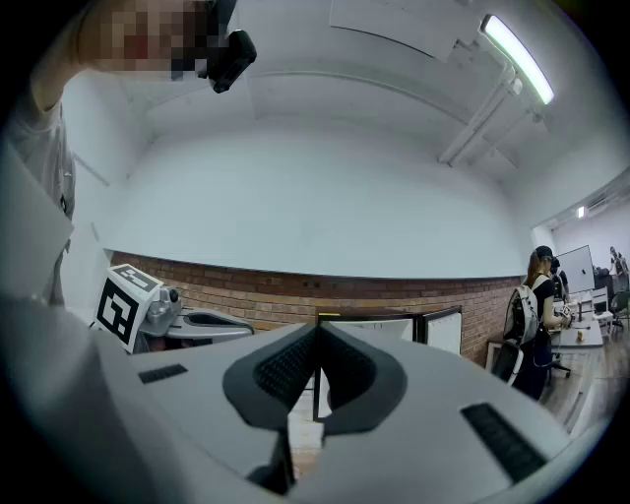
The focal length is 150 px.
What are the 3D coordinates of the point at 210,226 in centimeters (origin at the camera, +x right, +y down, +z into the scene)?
(-71.3, -16.3, 86.5)

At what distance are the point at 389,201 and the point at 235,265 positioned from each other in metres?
1.148

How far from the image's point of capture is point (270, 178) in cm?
98.8

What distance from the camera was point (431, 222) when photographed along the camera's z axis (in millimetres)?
1023

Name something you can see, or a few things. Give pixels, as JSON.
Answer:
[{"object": "fridge", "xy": [379, 329]}]

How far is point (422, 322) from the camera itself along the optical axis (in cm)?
48.3

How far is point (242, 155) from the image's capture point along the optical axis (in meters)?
1.037

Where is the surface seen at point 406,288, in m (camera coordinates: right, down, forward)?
(0.662, 0.280, 0.990)

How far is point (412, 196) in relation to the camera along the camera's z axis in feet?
3.520

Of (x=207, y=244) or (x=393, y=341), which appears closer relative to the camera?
(x=393, y=341)

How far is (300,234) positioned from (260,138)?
1.021m

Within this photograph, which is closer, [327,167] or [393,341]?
[393,341]

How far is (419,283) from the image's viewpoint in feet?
3.300

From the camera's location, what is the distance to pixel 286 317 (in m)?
0.891

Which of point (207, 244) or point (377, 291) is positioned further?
point (377, 291)

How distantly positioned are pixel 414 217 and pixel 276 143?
4.254 ft

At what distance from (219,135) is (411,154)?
1980 millimetres

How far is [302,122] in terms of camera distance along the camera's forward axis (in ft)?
3.931
